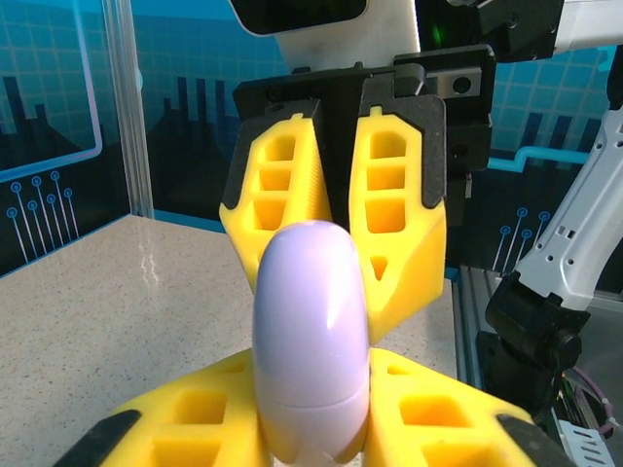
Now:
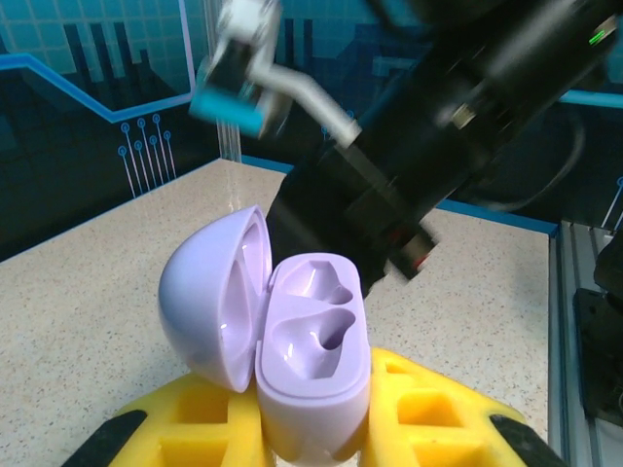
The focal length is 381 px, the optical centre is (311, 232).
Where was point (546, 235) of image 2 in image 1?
[449, 281]
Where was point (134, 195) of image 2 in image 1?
[27, 260]
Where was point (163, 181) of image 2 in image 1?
[63, 242]
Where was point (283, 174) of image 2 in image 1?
[199, 229]
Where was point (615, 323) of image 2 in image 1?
[510, 366]
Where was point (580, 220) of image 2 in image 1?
[475, 264]
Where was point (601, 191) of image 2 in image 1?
[489, 238]
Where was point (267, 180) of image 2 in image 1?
[181, 237]
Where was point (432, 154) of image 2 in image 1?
hidden
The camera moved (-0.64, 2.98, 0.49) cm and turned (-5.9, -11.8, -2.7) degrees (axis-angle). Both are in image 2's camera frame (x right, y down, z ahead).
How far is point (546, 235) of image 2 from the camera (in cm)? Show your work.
Same point in image 1: (449, 281)
Lens distortion: small
With the camera's turn undone = (449, 281) rotated by (5.9, 11.8, 2.7) degrees = (543, 253)
Parallax in y = 253 - 235 = 18 px
Pixels from centre = 253 - 232 = 21 px
Depth = (focal length × move down - pixels from centre × move ahead) / parallax = (381 × 2.98 - 21 × 0.49) / 18 = (1135.38 - 10.29) / 18 = 1125.09 / 18 = 62.5 cm
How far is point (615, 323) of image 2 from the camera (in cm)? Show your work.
Same point in image 1: (510, 366)
Lens distortion: small
With the camera's turn undone = (510, 366) rotated by (5.9, 11.8, 2.7) degrees = (607, 351)
Parallax in y = 351 - 323 = 28 px
Pixels from centre = 351 - 232 = 119 px
Depth = (focal length × move down - pixels from centre × move ahead) / parallax = (381 × 2.98 - 119 × 0.49) / 28 = (1135.38 - 58.31) / 28 = 1077.07 / 28 = 38.5 cm
